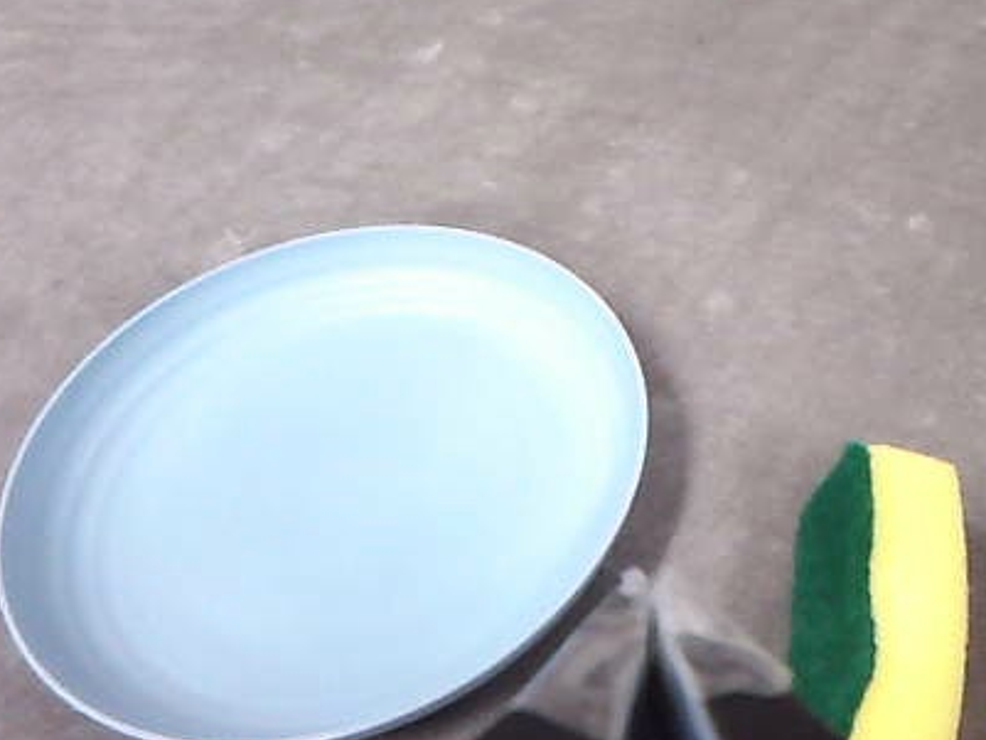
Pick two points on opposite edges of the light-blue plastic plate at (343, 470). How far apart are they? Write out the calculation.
True span ≈ 19.3 cm
Opposite edges: (10, 628), (632, 351)
Span in pixels = √((632 - 10)² + (628 - 351)²) = 681 px
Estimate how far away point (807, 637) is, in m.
0.28
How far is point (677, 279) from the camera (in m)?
0.41
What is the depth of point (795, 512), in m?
0.34
